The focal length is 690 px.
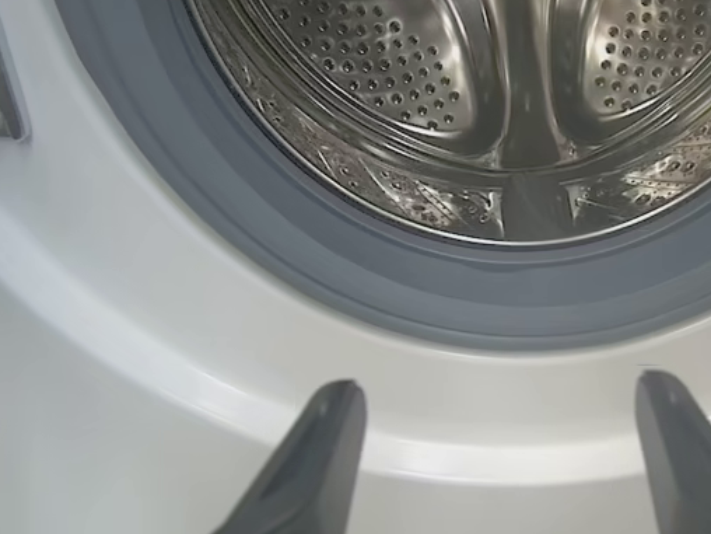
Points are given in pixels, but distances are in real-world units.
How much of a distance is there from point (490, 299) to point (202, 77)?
14.9 cm

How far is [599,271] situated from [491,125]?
0.290m

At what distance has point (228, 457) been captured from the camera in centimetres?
35.7

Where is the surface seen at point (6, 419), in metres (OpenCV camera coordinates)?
(-0.157, 0.071, 0.357)

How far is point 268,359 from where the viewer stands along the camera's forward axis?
1.110 feet

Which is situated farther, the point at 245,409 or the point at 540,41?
the point at 540,41

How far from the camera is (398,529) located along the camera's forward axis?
382 millimetres

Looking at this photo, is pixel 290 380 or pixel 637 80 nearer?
pixel 290 380

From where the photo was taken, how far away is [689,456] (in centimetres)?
8.2

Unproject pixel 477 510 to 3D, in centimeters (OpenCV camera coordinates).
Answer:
(6.5, 13.2, 36.6)

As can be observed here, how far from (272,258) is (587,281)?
0.460 ft

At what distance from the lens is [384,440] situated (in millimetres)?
358

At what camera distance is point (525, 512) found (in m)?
0.364

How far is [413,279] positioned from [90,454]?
180mm

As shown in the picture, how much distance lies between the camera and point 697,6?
490 millimetres

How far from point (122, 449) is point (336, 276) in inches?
5.59

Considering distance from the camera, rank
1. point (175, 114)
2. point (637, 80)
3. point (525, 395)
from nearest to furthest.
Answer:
point (175, 114) < point (525, 395) < point (637, 80)

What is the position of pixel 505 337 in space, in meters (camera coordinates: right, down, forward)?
(0.069, 0.033, 0.314)

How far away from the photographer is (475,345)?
0.322 metres

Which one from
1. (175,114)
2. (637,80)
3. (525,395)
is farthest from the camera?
(637,80)

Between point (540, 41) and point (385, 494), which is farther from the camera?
point (540, 41)

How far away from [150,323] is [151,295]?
15 millimetres

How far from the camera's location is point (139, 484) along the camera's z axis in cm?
37.6
